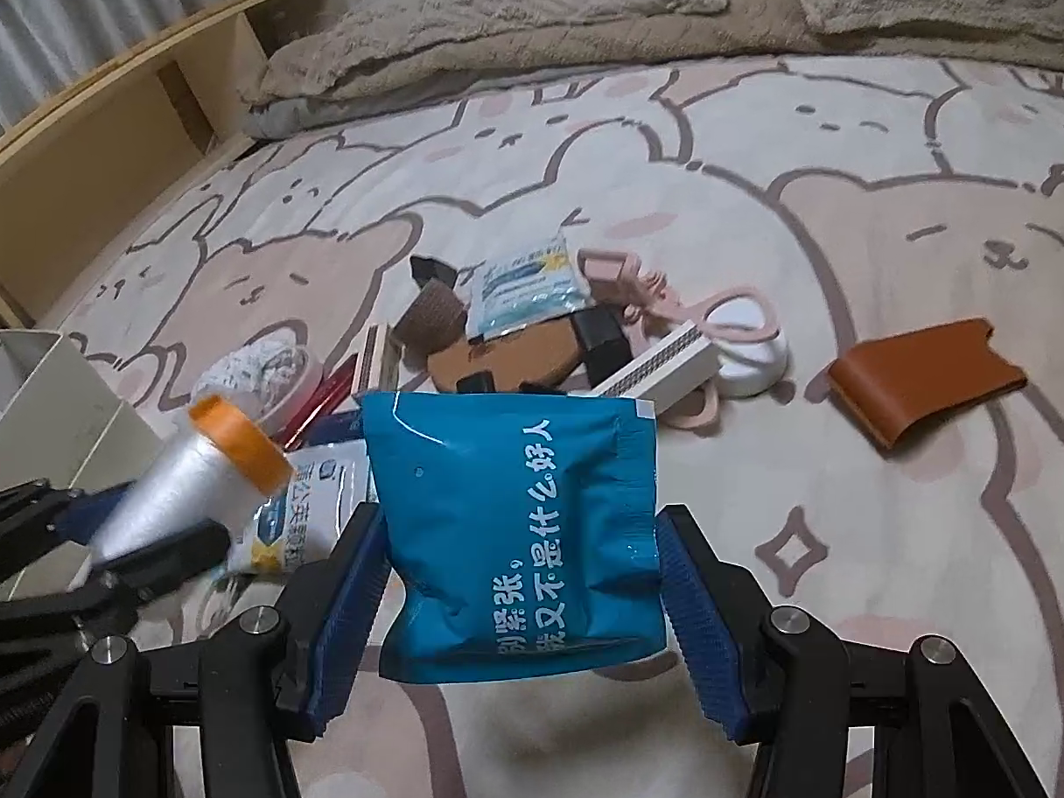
[request] Could you tell me whether the blue packet at column 516, row 503 would fit into a gap 0.03 m wide?
[reply] no
[request] In three-dimensional space, how far apart are the blue packet at column 516, row 503 and the brown leather wallet at column 895, row 381? Round it.
[reply] 0.18 m
[request] closer one? the brown leather wallet at column 895, row 381 / the blue packet at column 516, row 503
[reply] the blue packet
